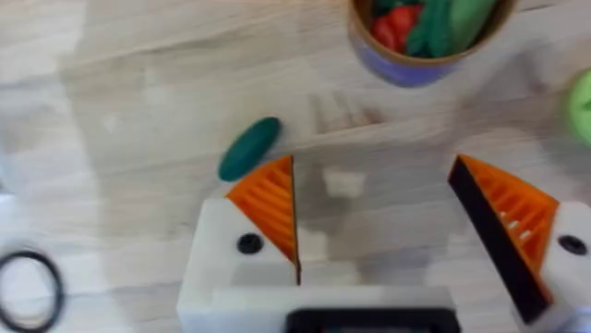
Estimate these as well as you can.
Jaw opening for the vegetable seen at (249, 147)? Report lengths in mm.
Approximately 36 mm.
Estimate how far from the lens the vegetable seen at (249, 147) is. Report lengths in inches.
Somewhere near 14.3 in.
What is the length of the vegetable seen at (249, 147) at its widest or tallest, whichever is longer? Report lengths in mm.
About 90 mm, I think.
